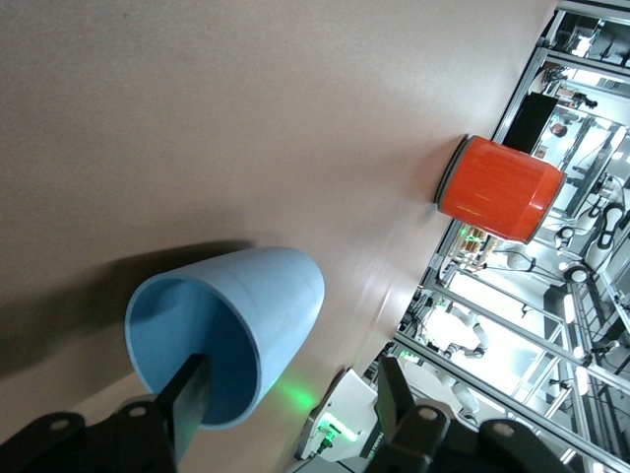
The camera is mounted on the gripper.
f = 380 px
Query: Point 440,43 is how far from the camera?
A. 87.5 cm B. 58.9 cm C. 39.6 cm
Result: C
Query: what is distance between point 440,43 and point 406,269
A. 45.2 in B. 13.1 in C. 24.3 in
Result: C
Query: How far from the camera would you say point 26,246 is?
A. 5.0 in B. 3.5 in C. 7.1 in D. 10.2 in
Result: A
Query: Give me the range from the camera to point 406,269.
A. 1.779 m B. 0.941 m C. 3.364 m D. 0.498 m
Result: B
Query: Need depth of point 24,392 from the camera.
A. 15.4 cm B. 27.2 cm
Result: A
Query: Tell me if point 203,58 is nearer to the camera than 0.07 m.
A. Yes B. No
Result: B
